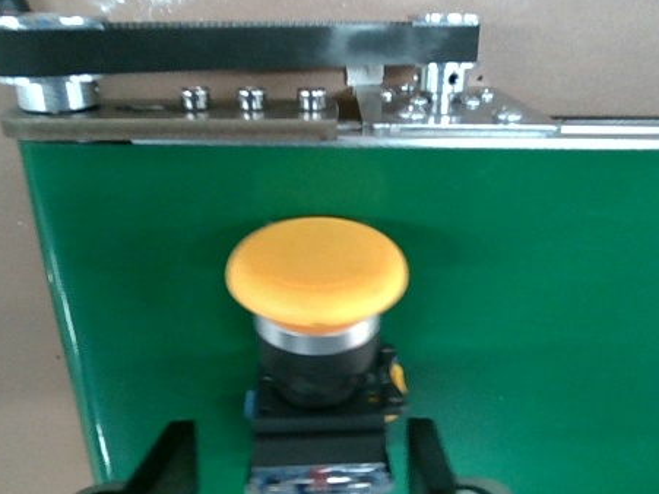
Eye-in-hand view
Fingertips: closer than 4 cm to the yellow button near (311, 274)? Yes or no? No
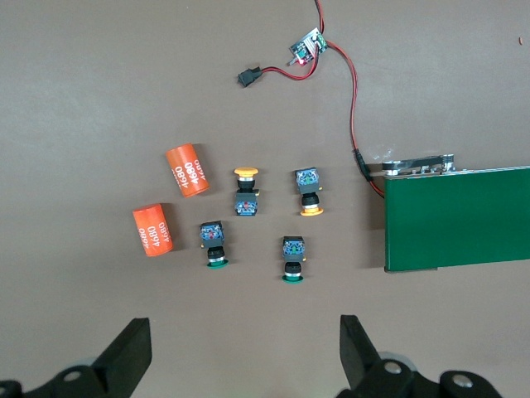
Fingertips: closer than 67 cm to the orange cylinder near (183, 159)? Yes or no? Yes
